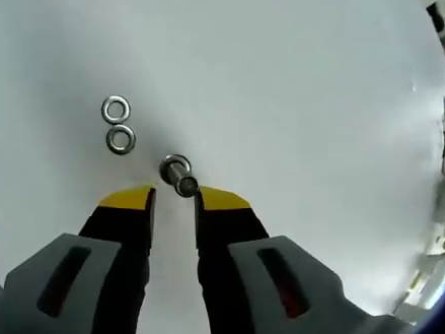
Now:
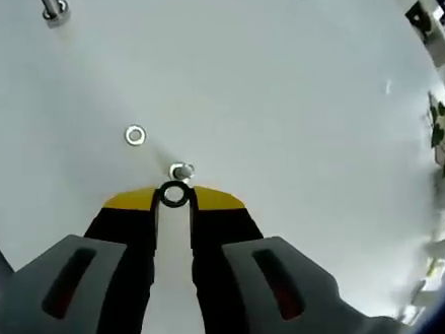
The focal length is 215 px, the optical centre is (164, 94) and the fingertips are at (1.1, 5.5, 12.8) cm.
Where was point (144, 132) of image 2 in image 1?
[128, 106]
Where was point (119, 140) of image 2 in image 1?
[99, 119]
